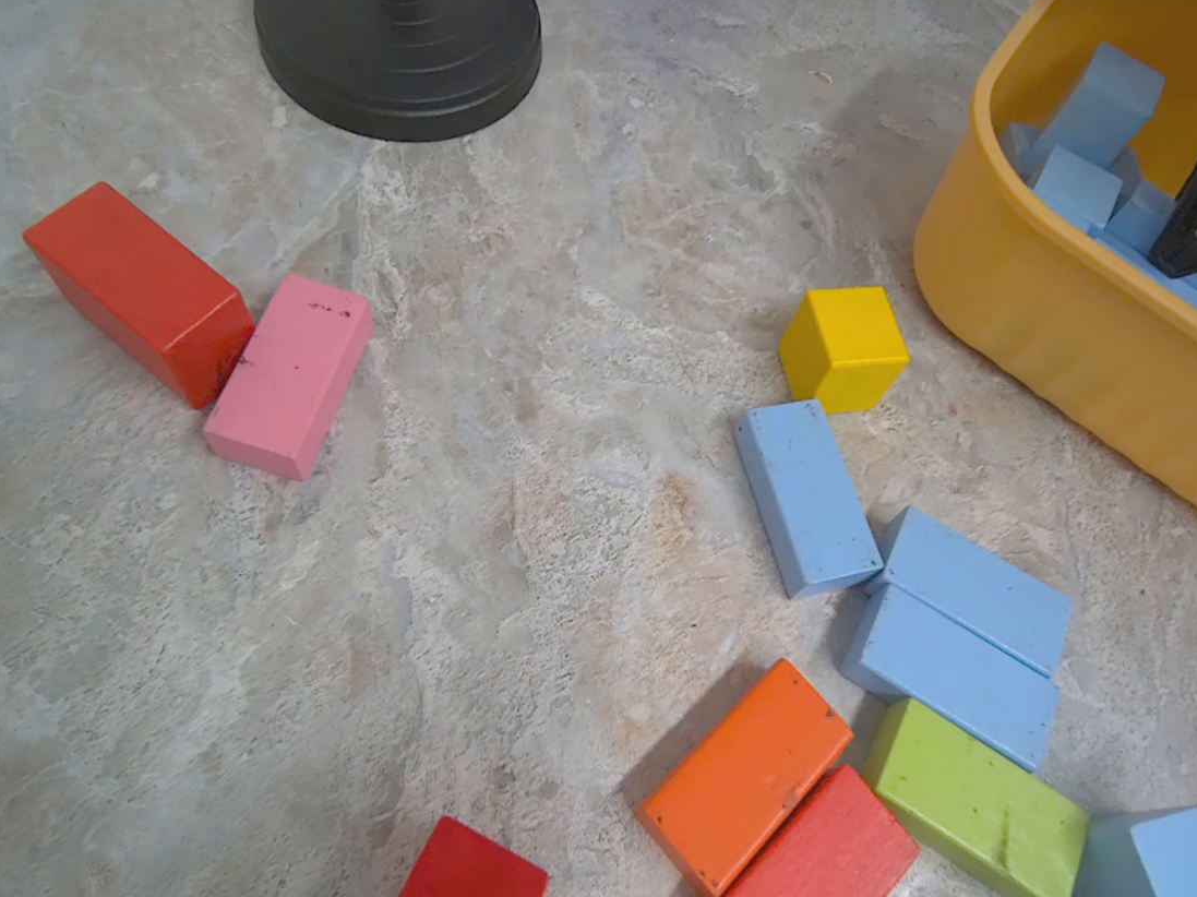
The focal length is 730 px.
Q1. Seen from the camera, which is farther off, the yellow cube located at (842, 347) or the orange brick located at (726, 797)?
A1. yellow cube

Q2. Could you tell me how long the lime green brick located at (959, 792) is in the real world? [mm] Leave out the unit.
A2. 62

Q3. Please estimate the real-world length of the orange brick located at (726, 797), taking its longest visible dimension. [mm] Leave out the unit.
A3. 58

